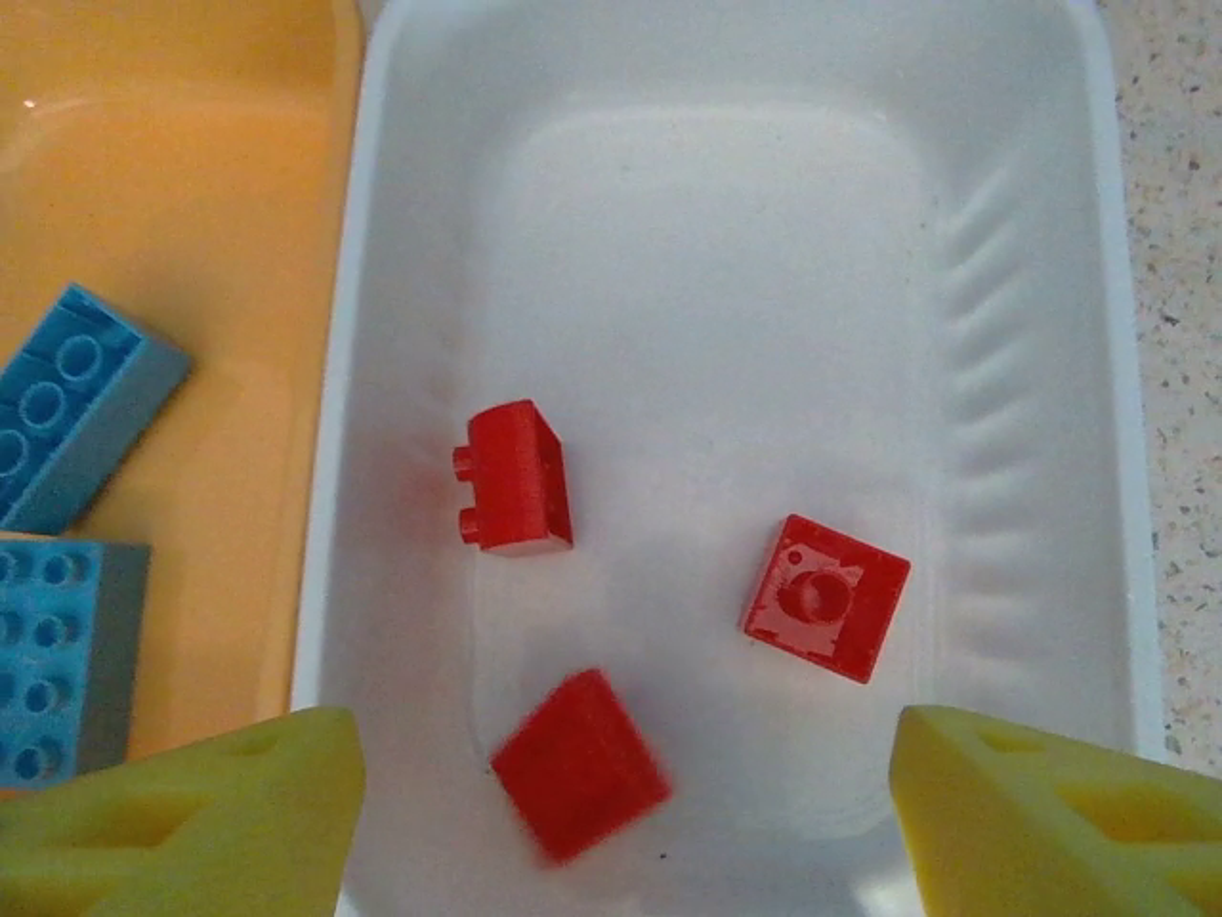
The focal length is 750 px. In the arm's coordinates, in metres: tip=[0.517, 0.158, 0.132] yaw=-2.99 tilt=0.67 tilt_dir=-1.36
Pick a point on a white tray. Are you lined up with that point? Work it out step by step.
White tray: pixel (1129, 478)
Where the gripper would land, going straight down: (643, 681)
Offset right in the image: about 0.096 m
Offset up in the image: about 0.041 m
Image right, in the arm's axes = (cos(yaw), sin(yaw)) = (cos(-2.99), sin(-2.99)) = (-0.989, -0.151)
Image up, in the arm's axes = (-sin(yaw), cos(yaw)) = (0.151, -0.989)
Move = offset right * image right + offset up * image up = 0.096 * (-0.989, -0.151) + 0.041 * (0.151, -0.989) = (-0.089, -0.055) m
New position = tip + move = (0.517, 0.158) + (-0.089, -0.055) = (0.428, 0.103) m
Distance to move = sqrt((-0.089)^2 + (-0.055)^2) = 0.105 m
Lined up (within 0.02 m)? 0.105 >= 0.02, so no
